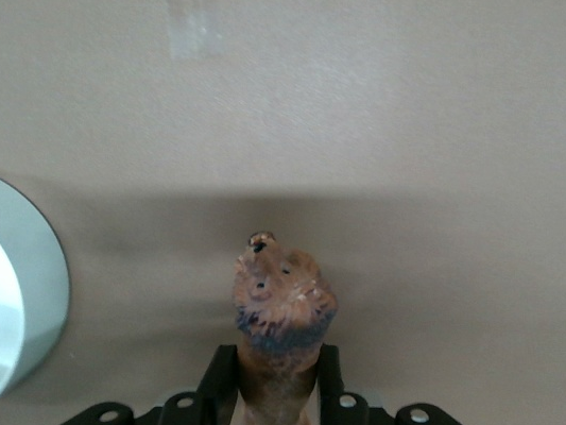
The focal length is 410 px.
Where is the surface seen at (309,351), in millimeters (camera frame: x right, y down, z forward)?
(8, 44, 130)

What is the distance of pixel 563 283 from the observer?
205 millimetres

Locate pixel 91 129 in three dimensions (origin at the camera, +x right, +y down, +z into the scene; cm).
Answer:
(-8.8, -3.8, 19.3)

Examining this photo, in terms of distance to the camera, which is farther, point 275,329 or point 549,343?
point 549,343

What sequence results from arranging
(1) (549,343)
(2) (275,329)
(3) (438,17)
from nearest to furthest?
(2) (275,329)
(3) (438,17)
(1) (549,343)

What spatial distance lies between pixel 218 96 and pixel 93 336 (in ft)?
0.436

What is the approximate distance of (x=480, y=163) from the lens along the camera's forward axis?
0.196 meters

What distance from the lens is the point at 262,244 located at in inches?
5.05

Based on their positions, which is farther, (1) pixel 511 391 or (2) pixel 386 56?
(1) pixel 511 391

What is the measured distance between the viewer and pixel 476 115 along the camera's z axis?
0.632ft

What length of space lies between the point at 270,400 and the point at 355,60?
0.486ft

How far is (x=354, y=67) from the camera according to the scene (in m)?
0.189

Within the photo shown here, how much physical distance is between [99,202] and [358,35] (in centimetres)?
14.4

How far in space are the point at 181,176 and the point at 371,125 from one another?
0.305ft

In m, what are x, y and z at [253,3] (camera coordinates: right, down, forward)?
(-0.013, -0.094, 0.185)

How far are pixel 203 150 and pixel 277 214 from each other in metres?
0.046

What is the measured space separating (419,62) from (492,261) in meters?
0.105

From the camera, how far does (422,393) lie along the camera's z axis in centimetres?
21.3

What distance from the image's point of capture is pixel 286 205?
199mm

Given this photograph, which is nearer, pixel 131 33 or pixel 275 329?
pixel 275 329

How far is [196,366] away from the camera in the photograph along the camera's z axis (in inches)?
8.29

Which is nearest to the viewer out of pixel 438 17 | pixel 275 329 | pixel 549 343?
pixel 275 329

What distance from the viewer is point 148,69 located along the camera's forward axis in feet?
0.622
